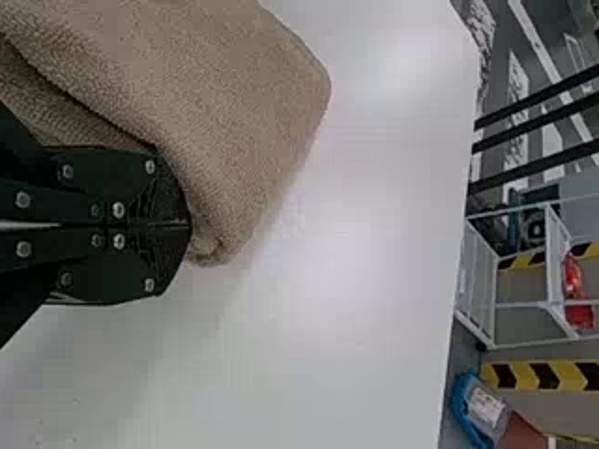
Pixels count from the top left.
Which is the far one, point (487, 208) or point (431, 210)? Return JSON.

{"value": "point (487, 208)"}

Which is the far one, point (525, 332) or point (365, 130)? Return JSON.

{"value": "point (525, 332)"}

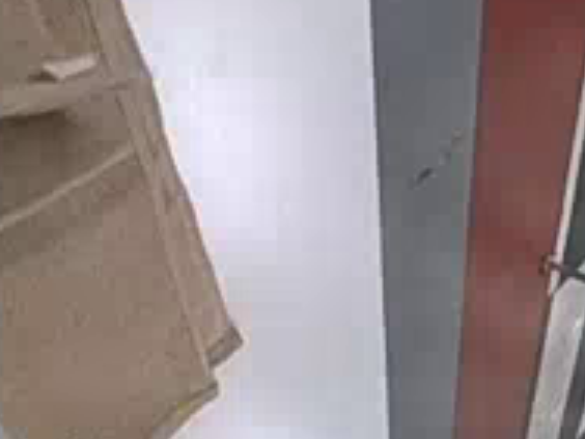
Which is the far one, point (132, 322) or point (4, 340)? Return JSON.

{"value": "point (132, 322)"}

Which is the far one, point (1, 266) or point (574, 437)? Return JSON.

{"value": "point (574, 437)"}

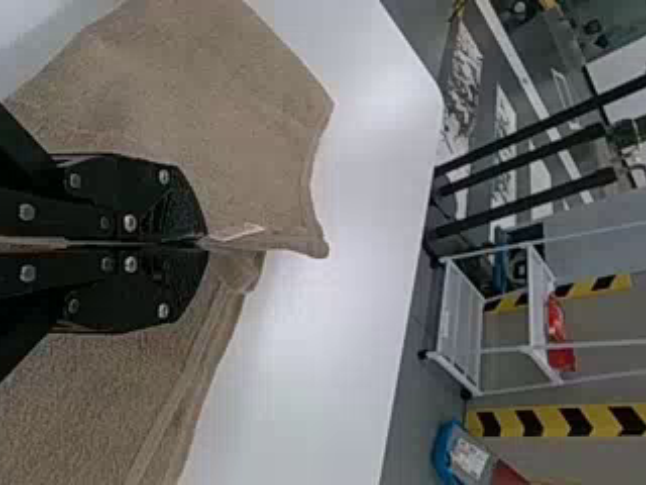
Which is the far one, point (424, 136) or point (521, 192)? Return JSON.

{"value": "point (521, 192)"}

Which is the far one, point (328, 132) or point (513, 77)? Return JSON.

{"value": "point (513, 77)"}

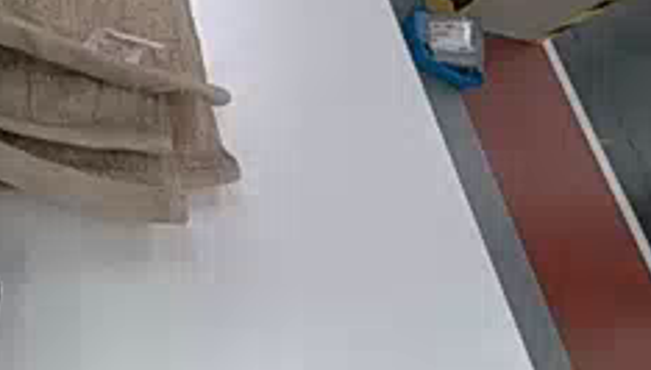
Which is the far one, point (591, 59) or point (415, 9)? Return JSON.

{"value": "point (591, 59)"}

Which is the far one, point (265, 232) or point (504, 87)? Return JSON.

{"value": "point (504, 87)"}

